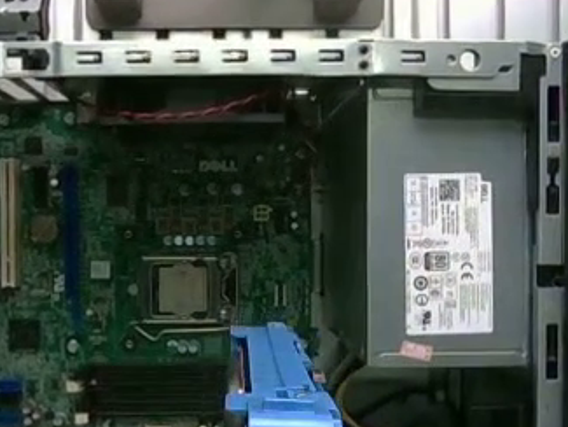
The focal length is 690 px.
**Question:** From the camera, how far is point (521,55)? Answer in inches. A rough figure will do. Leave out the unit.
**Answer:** 13

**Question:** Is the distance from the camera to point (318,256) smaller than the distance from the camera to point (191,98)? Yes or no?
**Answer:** no

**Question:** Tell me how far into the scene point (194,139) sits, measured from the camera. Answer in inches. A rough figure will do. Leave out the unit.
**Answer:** 18

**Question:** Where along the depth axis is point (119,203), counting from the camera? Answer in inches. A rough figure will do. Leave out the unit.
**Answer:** 18

